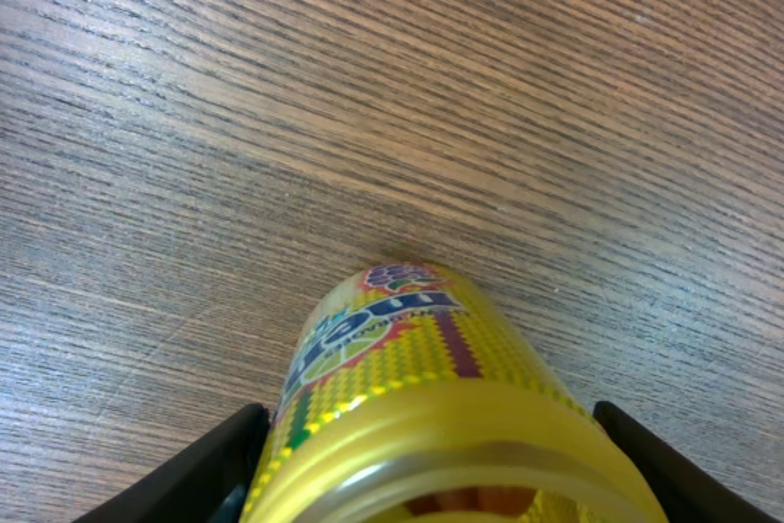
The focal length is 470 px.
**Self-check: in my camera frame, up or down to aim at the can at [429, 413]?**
Should be up.

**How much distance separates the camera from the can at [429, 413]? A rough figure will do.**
Approximately 6 cm.

